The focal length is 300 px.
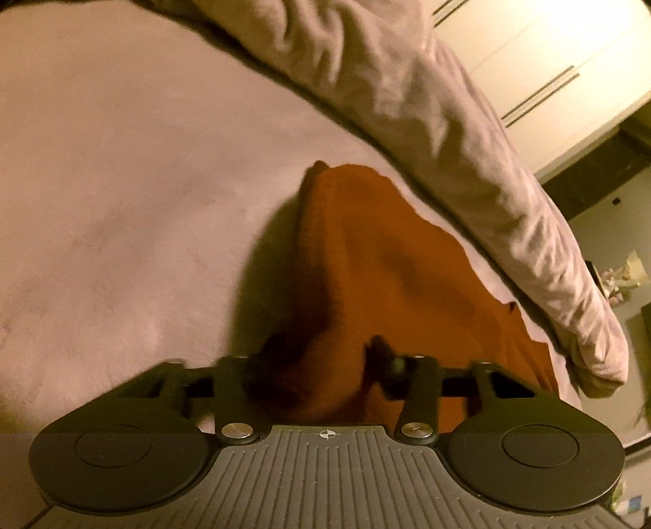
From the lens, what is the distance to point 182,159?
7.37 inches

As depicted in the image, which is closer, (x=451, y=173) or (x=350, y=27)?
(x=350, y=27)

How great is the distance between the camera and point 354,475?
4.9 centimetres

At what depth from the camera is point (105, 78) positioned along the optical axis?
16.4cm

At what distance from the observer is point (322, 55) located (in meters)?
0.274

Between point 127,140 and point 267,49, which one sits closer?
point 127,140

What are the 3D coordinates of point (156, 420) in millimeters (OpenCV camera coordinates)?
(-41, 36, 58)

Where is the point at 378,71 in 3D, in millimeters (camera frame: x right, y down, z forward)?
(57, -221, 287)

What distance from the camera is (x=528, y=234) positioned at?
385 mm

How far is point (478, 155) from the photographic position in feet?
1.082

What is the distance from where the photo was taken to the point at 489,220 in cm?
38.5

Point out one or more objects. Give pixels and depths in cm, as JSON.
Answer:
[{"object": "garment", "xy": [387, 265], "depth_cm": 20.2}]

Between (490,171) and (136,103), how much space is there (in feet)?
1.291

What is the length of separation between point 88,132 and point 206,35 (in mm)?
213

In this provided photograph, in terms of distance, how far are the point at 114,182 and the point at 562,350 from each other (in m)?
0.822

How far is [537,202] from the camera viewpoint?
37.0cm

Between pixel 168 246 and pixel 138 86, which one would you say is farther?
pixel 138 86

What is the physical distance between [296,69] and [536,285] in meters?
0.490
